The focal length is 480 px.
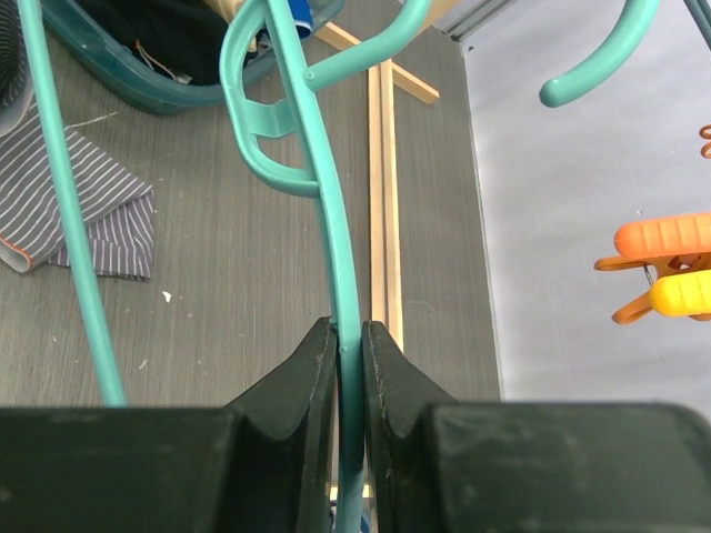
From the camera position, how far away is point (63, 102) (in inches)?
16.91

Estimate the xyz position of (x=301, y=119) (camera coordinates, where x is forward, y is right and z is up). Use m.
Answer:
(0.128, -0.014, 0.039)

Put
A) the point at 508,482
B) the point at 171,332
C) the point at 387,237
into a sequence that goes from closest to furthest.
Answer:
1. the point at 508,482
2. the point at 171,332
3. the point at 387,237

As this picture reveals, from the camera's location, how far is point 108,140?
0.448 meters

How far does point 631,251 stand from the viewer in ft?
0.634

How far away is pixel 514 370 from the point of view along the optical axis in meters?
0.748

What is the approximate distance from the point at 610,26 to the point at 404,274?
1.690ft

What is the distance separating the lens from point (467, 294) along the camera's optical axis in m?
0.741

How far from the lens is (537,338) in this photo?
2.406ft

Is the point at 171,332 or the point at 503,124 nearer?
the point at 171,332

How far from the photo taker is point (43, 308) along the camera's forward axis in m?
0.379

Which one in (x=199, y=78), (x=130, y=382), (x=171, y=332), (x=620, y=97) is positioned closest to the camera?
(x=130, y=382)

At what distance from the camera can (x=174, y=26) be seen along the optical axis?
16.44 inches

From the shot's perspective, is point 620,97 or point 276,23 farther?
point 620,97

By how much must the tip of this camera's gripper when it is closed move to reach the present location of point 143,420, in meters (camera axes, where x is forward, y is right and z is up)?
(-0.116, -0.012, 0.009)

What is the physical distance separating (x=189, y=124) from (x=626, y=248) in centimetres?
44.8

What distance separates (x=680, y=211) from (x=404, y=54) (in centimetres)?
48.2

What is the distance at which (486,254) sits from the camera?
80.5 centimetres

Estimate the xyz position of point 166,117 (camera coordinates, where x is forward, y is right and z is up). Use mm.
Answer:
(493, -194, 153)

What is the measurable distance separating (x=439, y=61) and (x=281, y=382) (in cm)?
89.5

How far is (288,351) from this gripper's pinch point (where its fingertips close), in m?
0.375

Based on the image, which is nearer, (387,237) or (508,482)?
(508,482)

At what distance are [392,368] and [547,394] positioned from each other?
68.5 cm

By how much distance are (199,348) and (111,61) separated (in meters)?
0.257

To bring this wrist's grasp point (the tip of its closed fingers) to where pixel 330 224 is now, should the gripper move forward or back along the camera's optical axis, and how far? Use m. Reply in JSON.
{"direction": "back", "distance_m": 0.022}

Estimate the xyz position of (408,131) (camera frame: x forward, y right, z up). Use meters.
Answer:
(0.758, 0.083, 0.212)

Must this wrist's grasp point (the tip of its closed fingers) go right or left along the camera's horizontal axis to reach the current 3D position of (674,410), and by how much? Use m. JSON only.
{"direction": "right", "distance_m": 0.025}
